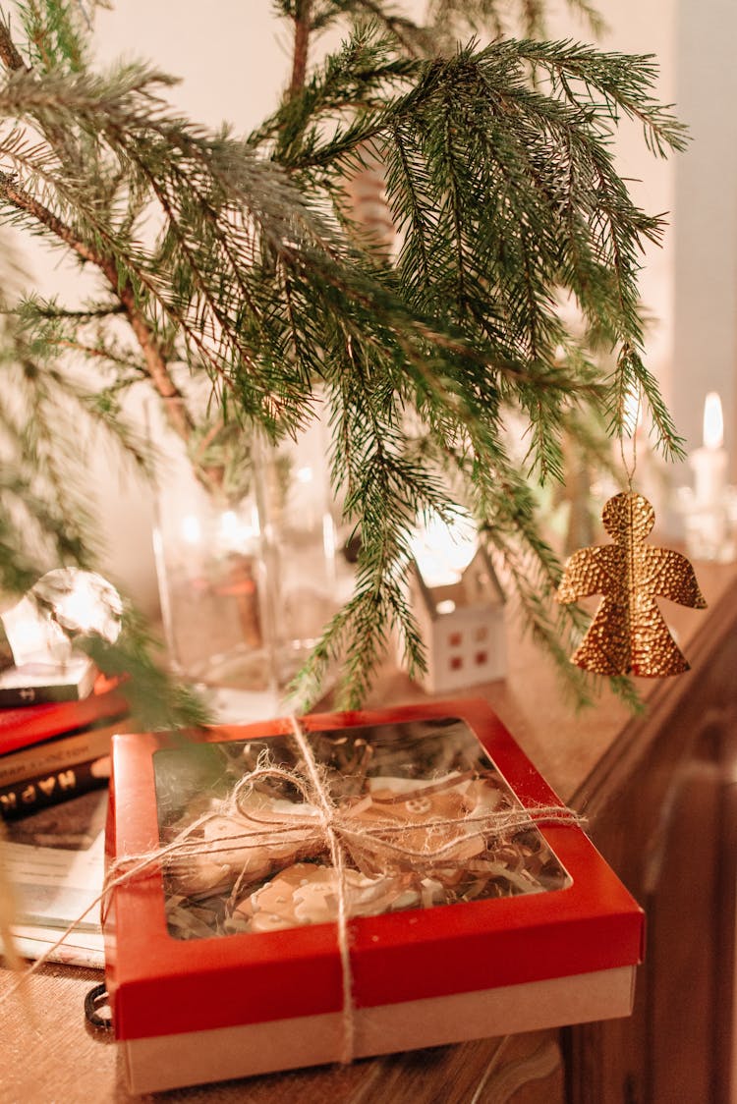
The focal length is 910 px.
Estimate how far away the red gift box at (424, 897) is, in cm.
41.1
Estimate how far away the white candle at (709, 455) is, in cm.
119.2
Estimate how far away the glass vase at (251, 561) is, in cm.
86.4
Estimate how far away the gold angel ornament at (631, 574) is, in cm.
58.9
